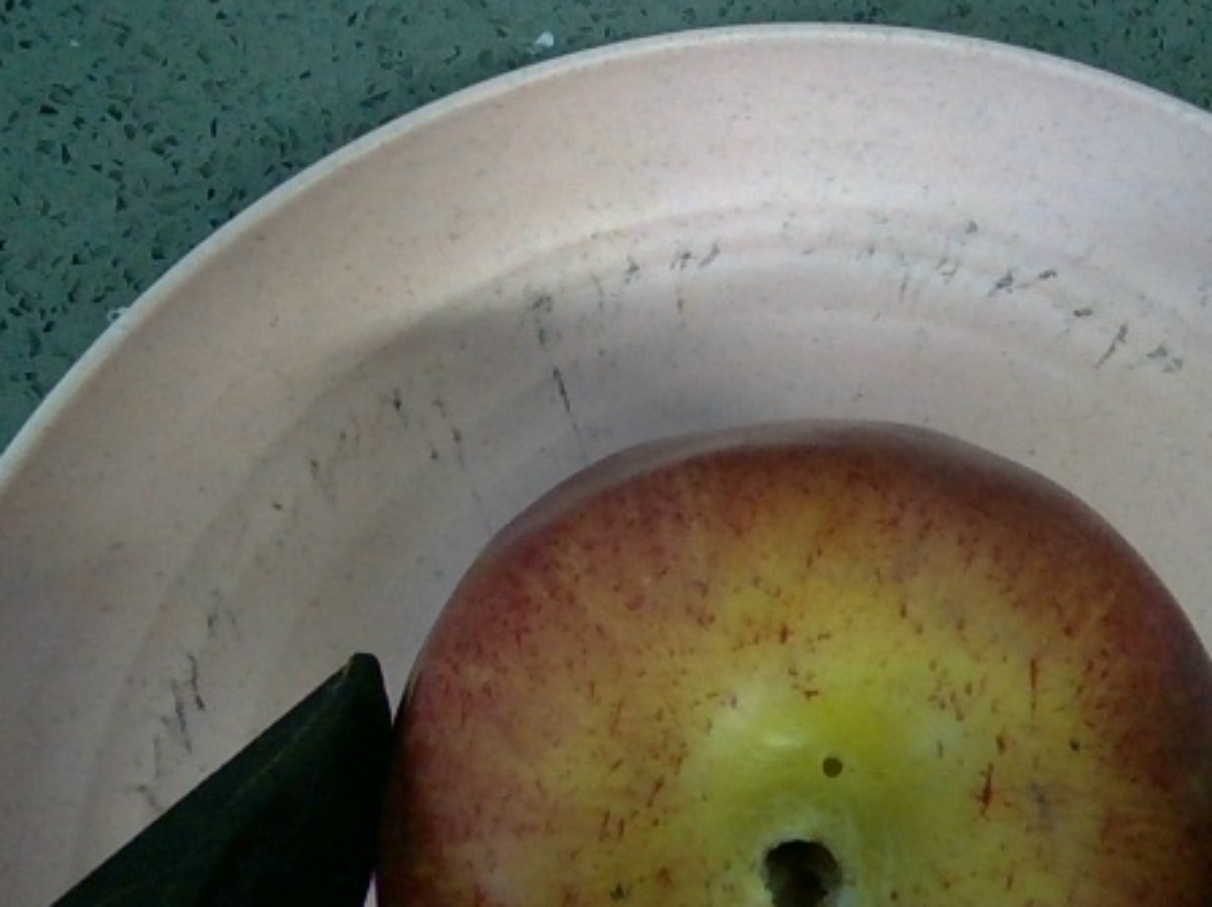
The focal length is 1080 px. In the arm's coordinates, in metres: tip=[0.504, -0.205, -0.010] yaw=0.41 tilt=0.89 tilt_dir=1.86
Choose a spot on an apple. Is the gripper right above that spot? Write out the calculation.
Apple: at (821, 781)
Spot straight below the gripper: (787, 701)
Error right in the image ≈ -0.004 m
Error up in the image ≈ -0.009 m
Image right, in the arm's axes = (cos(yaw), sin(yaw)) = (cos(0.41), sin(0.41)) = (0.917, 0.399)
Image up, in the arm's axes = (-sin(yaw), cos(yaw)) = (-0.399, 0.917)
Move = error right · image right + error up · image up = -0.004 · (0.917, 0.399) + (-0.009) · (-0.399, 0.917) = (0.000, -0.010) m
New position = tip + move = (0.504, -0.205) + (0.000, -0.010) = (0.504, -0.215) m
Distance to move = √(0.000² + (-0.010)²) = 0.010 m
Lined up (within 0.02 m)? 0.010 < 0.02, so yes
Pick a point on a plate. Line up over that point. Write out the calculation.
Plate: at (619, 244)
Spot straight below the gripper: (787, 701)
Error right in the image ≈ -0.014 m
Error up in the image ≈ 0.067 m
Image right, in the arm's axes = (cos(yaw), sin(yaw)) = (cos(0.41), sin(0.41)) = (0.917, 0.399)
Image up, in the arm's axes = (-sin(yaw), cos(yaw)) = (-0.399, 0.917)
Move = error right · image right + error up · image up = -0.014 · (0.917, 0.399) + 0.067 · (-0.399, 0.917) = (-0.040, 0.056) m
New position = tip + move = (0.504, -0.205) + (-0.040, 0.056) = (0.464, -0.149) m
Distance to move = √((-0.040)² + 0.056²) = 0.069 m
Lined up to begin with (within 0.02 m)? 0.069 ≥ 0.02, so no
